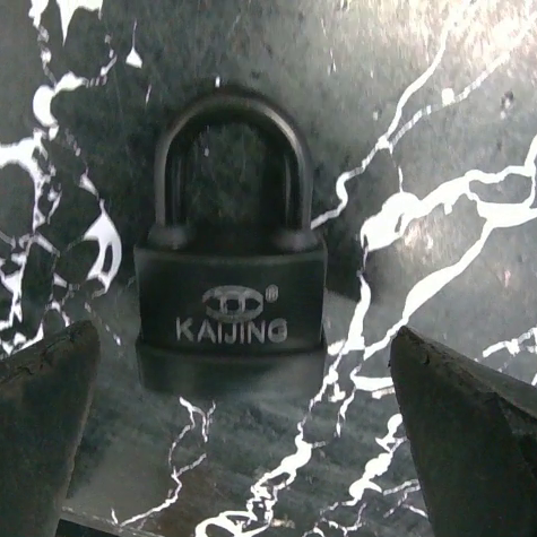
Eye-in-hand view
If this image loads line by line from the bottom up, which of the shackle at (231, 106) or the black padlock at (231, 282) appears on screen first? The black padlock
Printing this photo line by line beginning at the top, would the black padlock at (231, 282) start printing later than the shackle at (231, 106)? Yes
